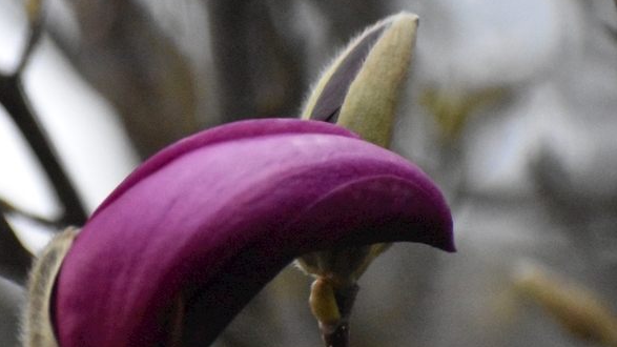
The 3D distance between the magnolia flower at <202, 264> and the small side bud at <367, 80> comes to 4.4 centimetres.
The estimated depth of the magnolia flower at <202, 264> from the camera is 19.9 centimetres.
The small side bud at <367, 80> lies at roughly 22.1 centimetres from the camera.
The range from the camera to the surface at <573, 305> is 30.3 centimetres.
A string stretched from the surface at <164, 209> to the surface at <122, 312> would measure 1.6 centimetres.
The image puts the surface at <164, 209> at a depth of 19.8 centimetres.
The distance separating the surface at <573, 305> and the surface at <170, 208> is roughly 13.9 centimetres.
